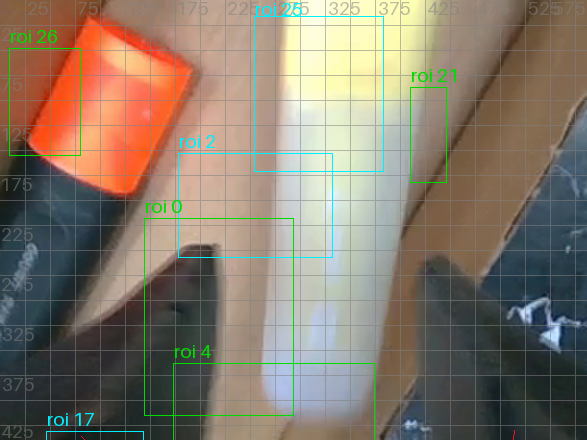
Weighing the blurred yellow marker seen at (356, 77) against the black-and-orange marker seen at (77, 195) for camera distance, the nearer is the blurred yellow marker.
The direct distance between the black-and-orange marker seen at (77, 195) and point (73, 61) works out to 3.0 cm.
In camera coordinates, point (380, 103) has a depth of 12.9 cm.
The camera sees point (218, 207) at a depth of 21.4 cm.
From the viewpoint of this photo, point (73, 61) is 19.3 cm away.
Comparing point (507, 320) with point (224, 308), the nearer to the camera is point (507, 320).
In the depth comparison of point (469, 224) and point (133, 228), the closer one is point (469, 224).
